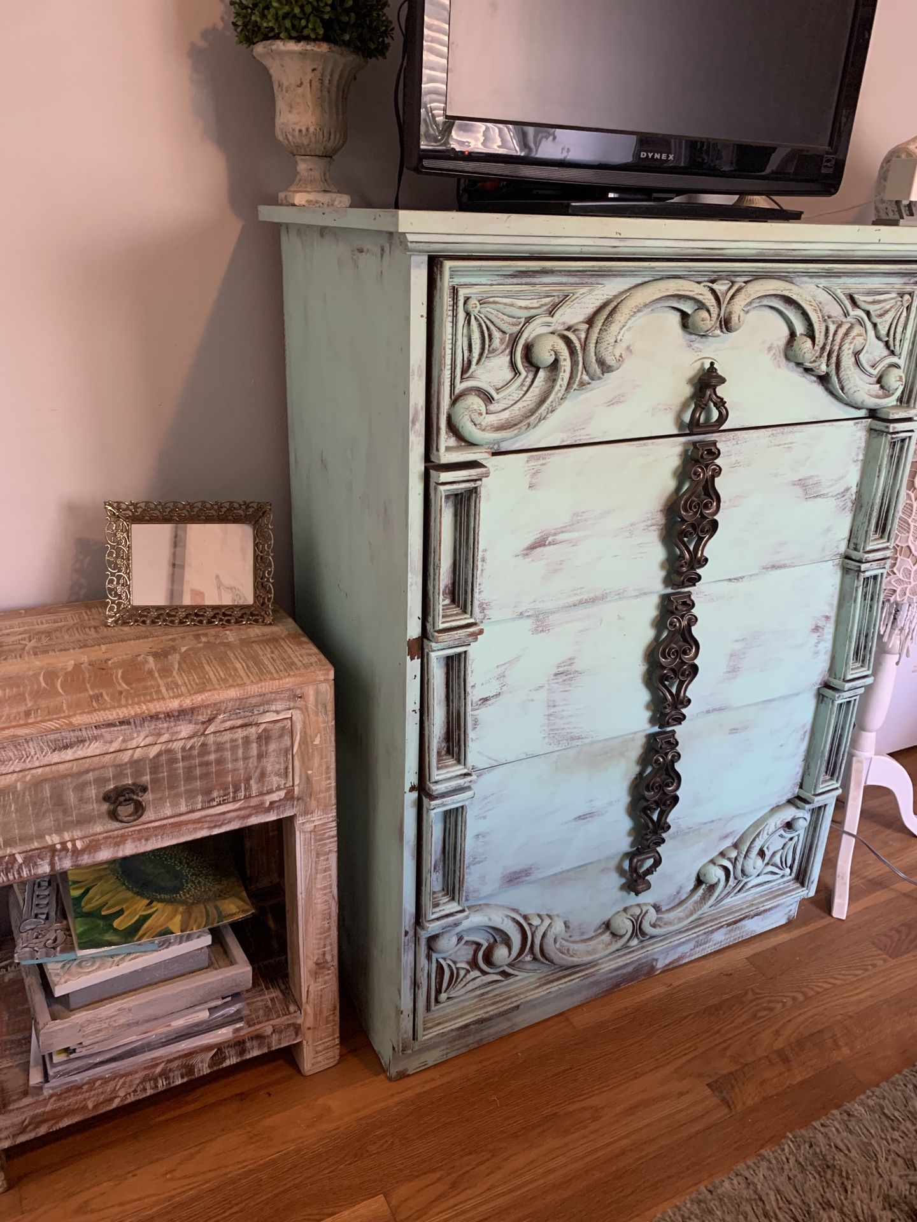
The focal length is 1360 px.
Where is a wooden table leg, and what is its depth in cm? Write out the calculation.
Pixel: (313, 887)
Opposite edges: (313, 1070), (317, 686)
Span in the image = sqrt((317 - 313)^2 + (1070 - 686)^2) = 384 px
Real span: about 53.2 cm
Distance from the camera = focal length * real span / span in the image = 1360 * 53.2 / 384 = 188.4 cm
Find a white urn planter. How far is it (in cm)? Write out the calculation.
Pixel: (311, 112)
Opposite edges: (305, 43), (318, 207)
Span in the image = sqrt((318 - 305)^2 + (207 - 43)^2) = 165 px
Real span: about 21.6 cm
Distance from the camera = focal length * real span / span in the image = 1360 * 21.6 / 165 = 178.0 cm
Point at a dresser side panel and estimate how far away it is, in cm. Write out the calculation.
Pixel: (362, 573)
Opposite edges: (344, 231), (386, 1062)
Span in the image = sqrt((386 - 344)^2 + (1062 - 231)^2) = 832 px
Real span: about 111.6 cm
Distance from the camera = focal length * real span / span in the image = 1360 * 111.6 / 832 = 182.4 cm
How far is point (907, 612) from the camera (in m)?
2.274
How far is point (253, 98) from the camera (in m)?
1.877
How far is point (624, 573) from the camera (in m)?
1.849
